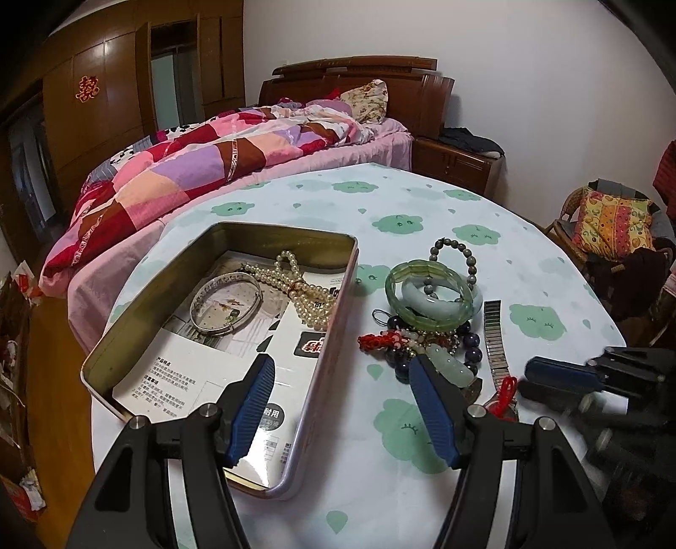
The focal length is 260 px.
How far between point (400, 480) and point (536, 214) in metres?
1.967

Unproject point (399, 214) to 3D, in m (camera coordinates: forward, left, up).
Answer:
(0.329, -0.077, 0.101)

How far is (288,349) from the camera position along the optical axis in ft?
0.595

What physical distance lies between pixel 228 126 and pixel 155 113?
6.425 ft

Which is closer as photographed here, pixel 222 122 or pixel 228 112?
pixel 222 122

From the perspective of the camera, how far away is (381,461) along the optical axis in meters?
0.126

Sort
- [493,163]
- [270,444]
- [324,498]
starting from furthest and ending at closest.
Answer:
[493,163], [270,444], [324,498]

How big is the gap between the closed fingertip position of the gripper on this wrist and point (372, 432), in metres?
0.056

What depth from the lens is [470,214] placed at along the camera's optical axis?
336 millimetres

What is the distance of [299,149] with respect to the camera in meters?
1.002

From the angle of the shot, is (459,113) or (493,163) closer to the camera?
(493,163)

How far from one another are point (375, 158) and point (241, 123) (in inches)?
28.43

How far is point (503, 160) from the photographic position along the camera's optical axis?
1.363 metres

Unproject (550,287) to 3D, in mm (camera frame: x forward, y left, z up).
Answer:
(227, -240, 4)

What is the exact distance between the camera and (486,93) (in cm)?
114.0

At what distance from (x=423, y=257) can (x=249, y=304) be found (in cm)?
18.2

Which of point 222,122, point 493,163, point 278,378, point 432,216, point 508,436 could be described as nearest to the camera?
point 508,436

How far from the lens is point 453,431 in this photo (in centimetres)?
6.6

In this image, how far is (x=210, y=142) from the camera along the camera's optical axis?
849 millimetres

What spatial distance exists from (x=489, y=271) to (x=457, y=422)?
0.230 metres

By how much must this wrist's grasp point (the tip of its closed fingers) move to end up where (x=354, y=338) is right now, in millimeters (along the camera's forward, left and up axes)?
(64, -10, -1)

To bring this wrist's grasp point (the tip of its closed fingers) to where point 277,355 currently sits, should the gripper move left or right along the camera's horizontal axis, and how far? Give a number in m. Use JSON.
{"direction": "left", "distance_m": 0.045}

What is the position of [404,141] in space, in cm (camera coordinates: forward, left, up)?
(136.6, -38.5, 91.5)

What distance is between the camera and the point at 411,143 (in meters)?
1.414

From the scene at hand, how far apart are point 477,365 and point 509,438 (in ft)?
0.411

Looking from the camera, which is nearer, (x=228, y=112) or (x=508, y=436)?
(x=508, y=436)

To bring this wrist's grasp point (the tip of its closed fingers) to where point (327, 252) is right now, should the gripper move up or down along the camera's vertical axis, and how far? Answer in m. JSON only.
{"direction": "up", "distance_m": 0.070}
